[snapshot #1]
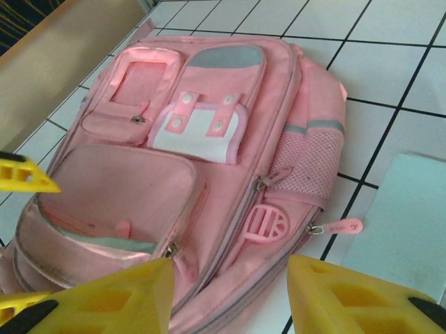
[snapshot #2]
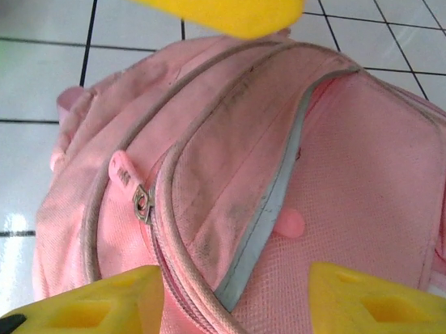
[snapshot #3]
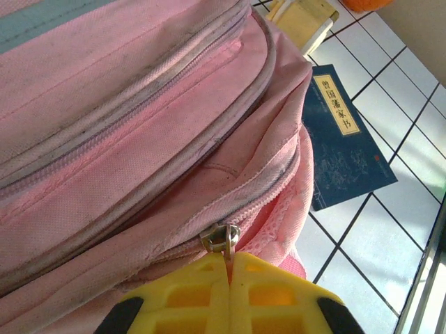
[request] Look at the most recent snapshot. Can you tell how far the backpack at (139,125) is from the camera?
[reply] 0.126 metres.
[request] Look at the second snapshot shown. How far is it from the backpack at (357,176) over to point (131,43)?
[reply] About 0.275 metres, straight-line.
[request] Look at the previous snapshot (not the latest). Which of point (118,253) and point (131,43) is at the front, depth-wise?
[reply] Should be point (118,253).
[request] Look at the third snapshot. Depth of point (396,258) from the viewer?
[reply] Point (396,258) sits about 0.319 metres away.
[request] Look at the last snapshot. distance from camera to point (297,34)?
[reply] The depth is 0.371 metres.
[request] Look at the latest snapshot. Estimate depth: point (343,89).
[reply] Somewhere near 0.383 metres.
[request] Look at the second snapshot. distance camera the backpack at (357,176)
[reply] 0.189 metres from the camera.
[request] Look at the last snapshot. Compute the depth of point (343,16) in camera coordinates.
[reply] Depth: 0.500 metres.
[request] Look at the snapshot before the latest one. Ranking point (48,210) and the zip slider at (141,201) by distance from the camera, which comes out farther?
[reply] Farther: point (48,210)
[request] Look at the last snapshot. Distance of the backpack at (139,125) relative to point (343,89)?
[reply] Around 0.342 metres, point to point.
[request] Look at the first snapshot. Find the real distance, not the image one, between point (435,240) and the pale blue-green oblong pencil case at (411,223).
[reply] roughly 0.019 metres
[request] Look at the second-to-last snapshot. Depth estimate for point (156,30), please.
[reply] 0.362 metres from the camera.
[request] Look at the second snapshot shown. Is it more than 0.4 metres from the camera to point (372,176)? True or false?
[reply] false
